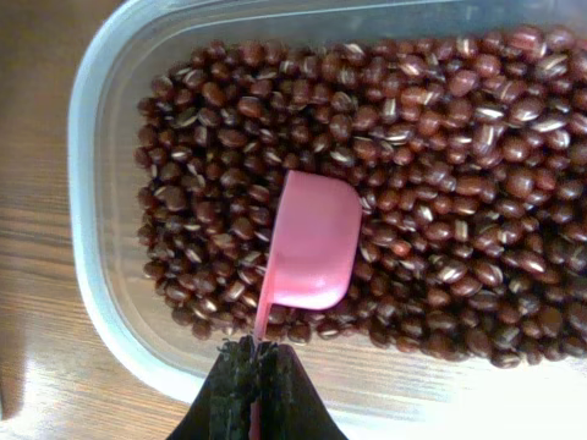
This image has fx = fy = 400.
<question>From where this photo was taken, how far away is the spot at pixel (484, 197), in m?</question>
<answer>0.120 meters.</answer>
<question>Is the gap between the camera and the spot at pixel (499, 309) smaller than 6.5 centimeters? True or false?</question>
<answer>False.</answer>
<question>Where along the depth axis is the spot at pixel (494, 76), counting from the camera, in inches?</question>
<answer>4.4 inches.</answer>
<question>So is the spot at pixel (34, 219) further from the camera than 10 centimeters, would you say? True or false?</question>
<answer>True.</answer>
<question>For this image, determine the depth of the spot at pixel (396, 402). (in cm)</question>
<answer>17.5 centimeters.</answer>
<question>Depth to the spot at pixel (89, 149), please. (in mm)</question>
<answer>111 millimeters.</answer>
